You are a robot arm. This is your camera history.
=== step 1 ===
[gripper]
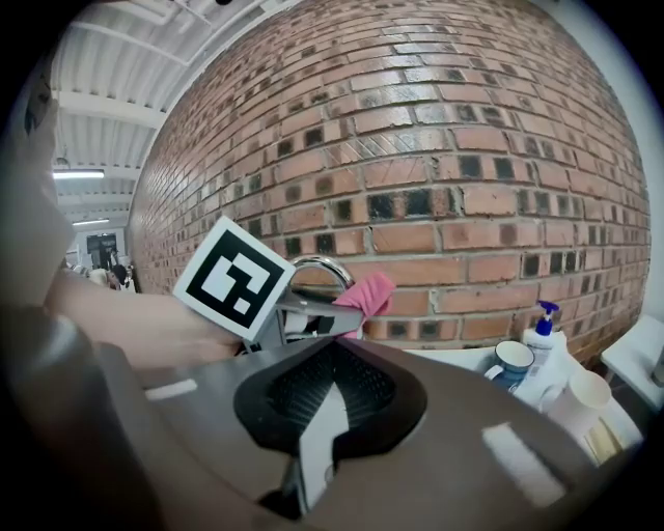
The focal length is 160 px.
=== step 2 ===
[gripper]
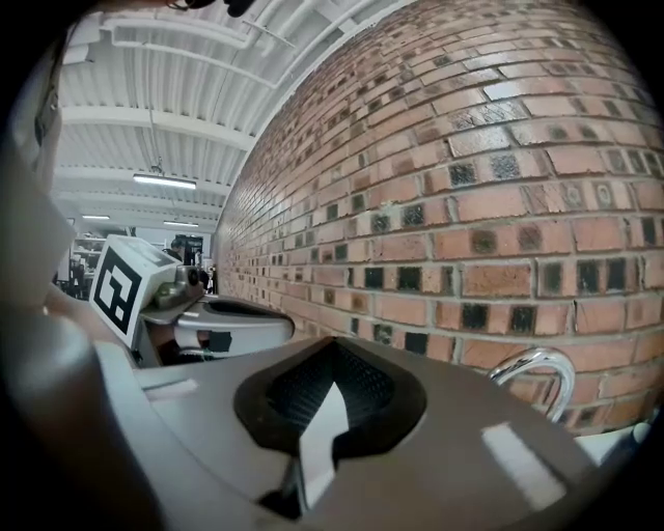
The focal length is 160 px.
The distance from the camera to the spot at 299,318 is 21.5 in.
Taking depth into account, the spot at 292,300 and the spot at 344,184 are 17.6 in apart.
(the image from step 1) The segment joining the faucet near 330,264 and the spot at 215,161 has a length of 22.8 in.
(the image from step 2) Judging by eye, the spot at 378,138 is 12.9 in from the camera.
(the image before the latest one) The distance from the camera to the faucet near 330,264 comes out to 9.1 in.
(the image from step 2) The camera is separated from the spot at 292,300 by 22.9 in.
